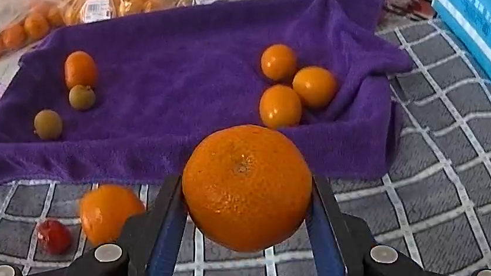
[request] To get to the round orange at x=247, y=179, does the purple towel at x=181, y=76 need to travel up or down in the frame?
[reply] Down.
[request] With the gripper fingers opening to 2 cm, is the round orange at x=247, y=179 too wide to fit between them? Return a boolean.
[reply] True
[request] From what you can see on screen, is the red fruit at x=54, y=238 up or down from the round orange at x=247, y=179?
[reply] Down.
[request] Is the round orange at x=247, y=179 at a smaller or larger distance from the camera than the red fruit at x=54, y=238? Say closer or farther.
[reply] Closer.
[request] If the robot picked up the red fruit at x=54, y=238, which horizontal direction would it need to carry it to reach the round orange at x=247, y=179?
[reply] Right.
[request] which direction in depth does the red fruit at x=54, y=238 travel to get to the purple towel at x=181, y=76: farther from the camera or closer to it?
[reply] Farther.
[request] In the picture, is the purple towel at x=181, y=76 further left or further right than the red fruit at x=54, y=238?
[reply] Right.
